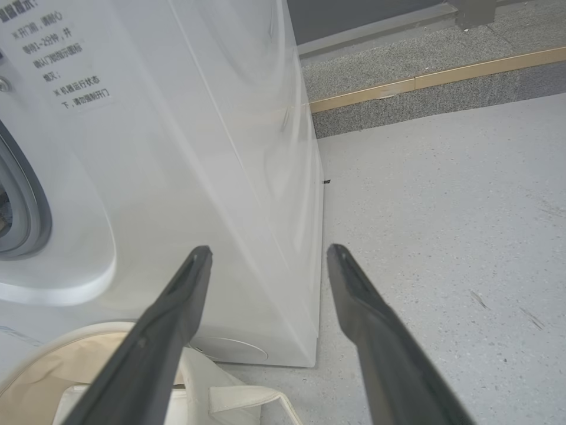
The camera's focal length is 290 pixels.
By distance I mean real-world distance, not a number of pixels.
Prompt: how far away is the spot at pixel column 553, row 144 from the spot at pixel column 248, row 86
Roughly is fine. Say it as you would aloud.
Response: twenty-nine inches

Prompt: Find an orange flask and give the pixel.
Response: no orange flask in view

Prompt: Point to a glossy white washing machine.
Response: column 223, row 147

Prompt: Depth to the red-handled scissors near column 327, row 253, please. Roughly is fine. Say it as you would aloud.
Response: not in view

